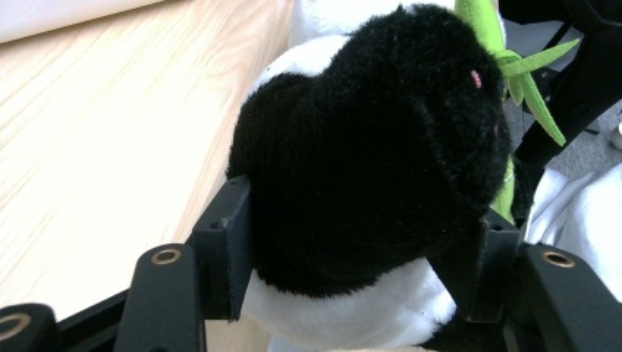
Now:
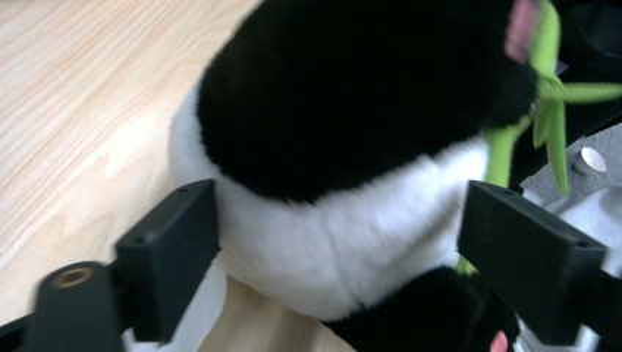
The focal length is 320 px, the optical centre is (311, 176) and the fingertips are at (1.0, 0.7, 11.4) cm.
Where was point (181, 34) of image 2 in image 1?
[199, 53]
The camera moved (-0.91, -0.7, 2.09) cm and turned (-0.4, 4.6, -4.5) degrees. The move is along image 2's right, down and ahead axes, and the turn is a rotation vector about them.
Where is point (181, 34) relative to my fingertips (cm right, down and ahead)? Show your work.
In image 1: (199, 53)
Lens distortion: small
With the camera's turn undone = (199, 53) rotated by (0.4, -4.6, 4.5) degrees = (180, 37)
Parallax in y = 37 - 34 = 3 px, too small to triangulate
Depth by eye ≈ 23.9 cm
Right of the camera = (x - centre x) * depth / focal length = (181 - 311) * 23.9 / 320 = -9.7 cm
Down from the camera = (y - centre y) * depth / focal length = (34 - 176) * 23.9 / 320 = -10.6 cm
Offset = (right, down, depth) - fingertips = (-9.7, -10.6, 23.9) - (1.0, 0.7, 11.4) = (-10.7, -11.3, 12.5) cm
Between the fingers? no
